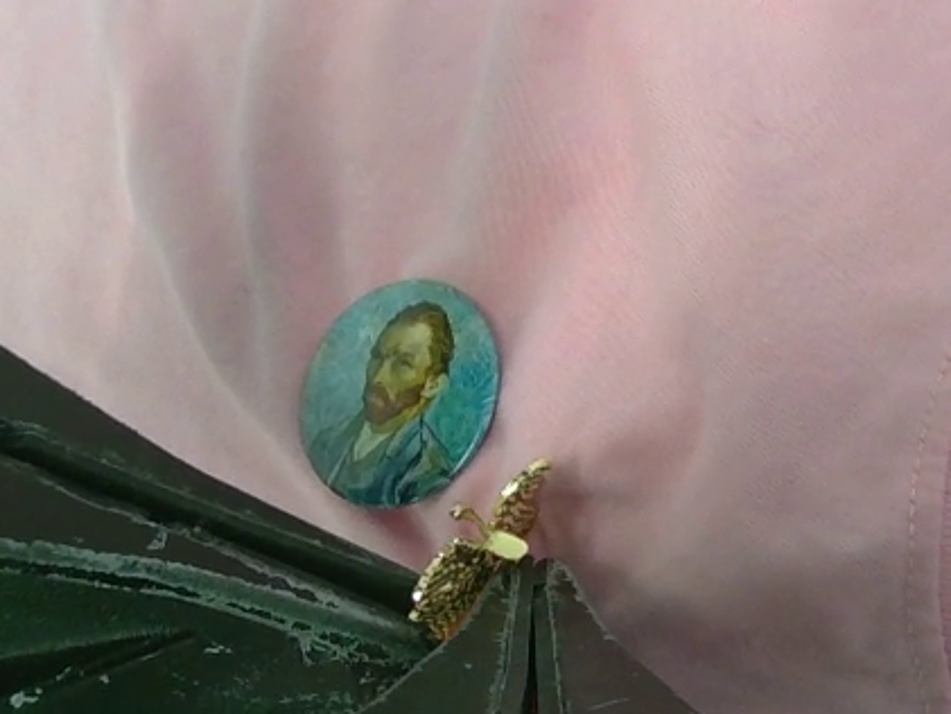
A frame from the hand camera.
Would a straight approach by the gripper come within 4 cm of the round portrait badge? yes
From the small gold brooch located at [461, 572] to the round portrait badge located at [400, 387]: what is the 3D move in camera-relative left/right, up/down and forward/back? left by 1.5 cm / up by 3.2 cm / forward by 3.2 cm
